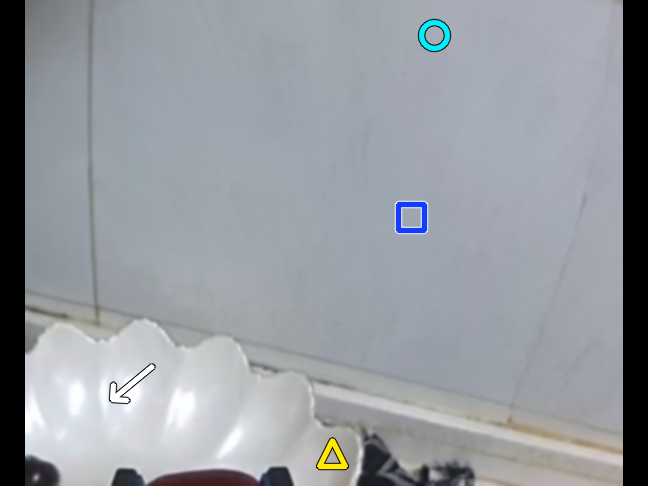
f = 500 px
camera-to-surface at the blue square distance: 317 millimetres
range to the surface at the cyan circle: 278 millimetres
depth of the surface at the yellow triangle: 277 millimetres
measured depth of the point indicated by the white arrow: 313 millimetres
